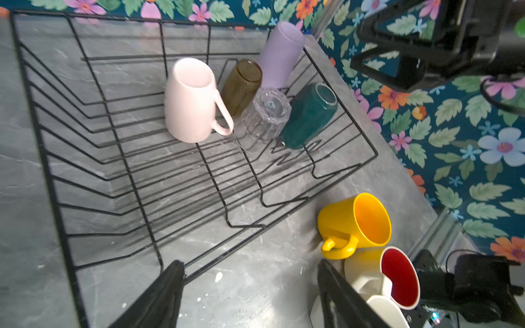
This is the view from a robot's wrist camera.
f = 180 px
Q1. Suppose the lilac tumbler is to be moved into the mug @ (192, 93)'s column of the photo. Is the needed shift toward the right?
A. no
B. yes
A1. A

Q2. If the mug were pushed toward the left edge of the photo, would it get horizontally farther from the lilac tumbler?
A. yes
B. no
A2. A

